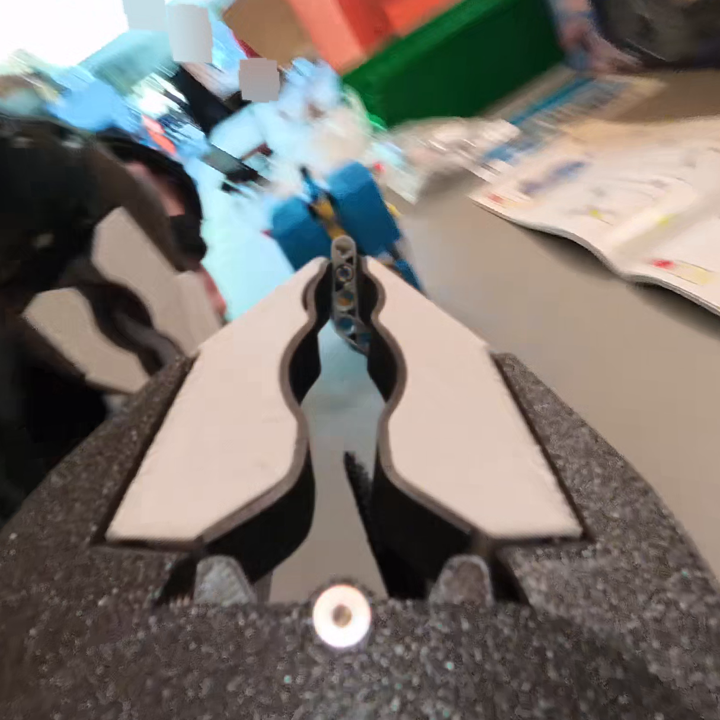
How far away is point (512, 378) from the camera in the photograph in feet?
0.30

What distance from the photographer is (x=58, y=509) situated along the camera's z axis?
2.68 inches

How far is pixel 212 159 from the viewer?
1.05 metres

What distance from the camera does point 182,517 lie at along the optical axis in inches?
2.66

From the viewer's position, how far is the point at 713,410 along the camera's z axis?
0.647 ft

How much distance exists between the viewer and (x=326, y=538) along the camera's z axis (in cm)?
24.2

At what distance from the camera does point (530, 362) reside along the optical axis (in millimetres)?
258

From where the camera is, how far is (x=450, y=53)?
0.50 metres

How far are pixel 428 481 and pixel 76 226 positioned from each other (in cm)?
19.9

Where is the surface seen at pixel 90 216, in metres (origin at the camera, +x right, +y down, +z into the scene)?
(-0.117, -0.064, 0.198)

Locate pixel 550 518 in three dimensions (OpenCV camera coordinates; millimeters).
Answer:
(26, 21, 69)

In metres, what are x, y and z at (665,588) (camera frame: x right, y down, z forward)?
(0.037, 0.027, 0.062)

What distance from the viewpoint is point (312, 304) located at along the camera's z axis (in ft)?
0.37
